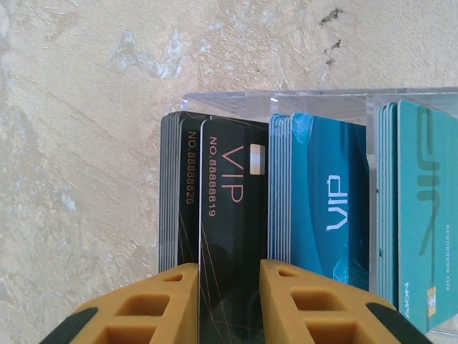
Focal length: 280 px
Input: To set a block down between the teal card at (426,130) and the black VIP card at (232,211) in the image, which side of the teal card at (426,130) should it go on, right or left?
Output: Left
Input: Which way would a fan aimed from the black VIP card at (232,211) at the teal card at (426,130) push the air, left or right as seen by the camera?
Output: Right
